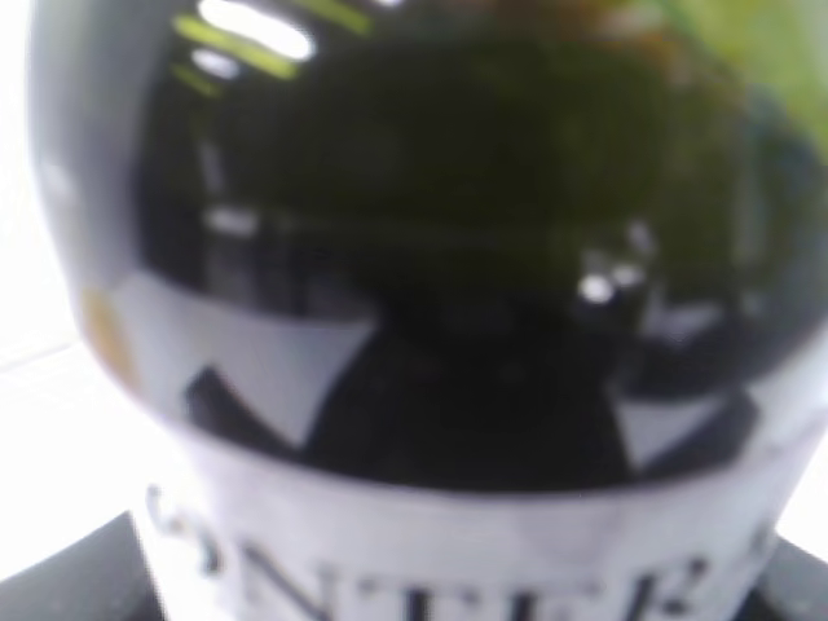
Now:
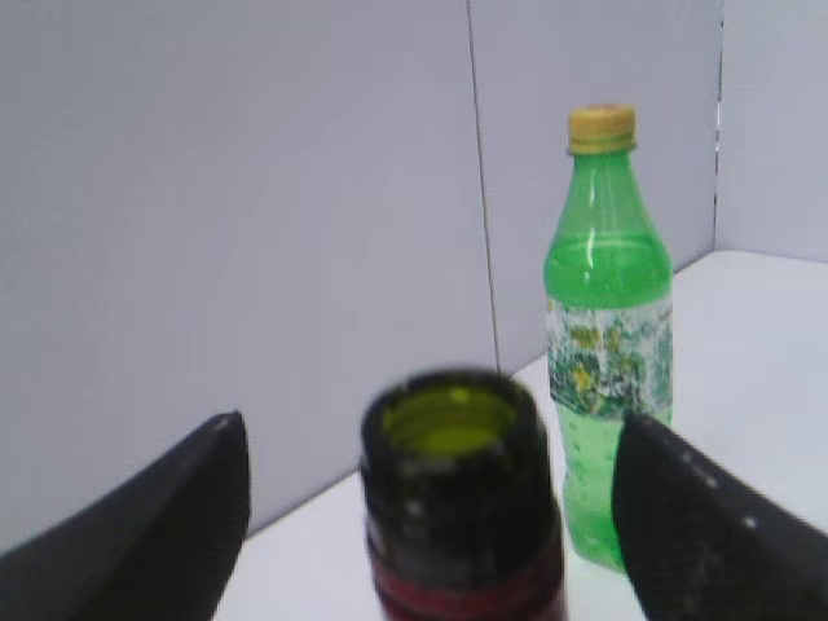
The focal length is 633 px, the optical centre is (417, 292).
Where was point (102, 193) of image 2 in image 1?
out of view
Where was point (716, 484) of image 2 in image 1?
on the gripper
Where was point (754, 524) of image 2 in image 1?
on the gripper
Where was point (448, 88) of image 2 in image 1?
out of view
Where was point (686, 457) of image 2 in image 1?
on the gripper
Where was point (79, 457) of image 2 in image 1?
out of view
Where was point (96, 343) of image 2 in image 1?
out of view
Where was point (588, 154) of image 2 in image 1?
out of view
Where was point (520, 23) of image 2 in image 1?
out of view
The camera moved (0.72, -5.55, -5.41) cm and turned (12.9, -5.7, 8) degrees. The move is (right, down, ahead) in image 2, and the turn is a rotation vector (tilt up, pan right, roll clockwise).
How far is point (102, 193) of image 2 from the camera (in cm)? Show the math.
Match in image 1: out of view, so can't triangulate
Depth ≈ 32.9 cm
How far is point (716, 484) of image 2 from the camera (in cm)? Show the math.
Match in image 1: it moves with the camera, so can't triangulate
Depth ≈ 9.0 cm
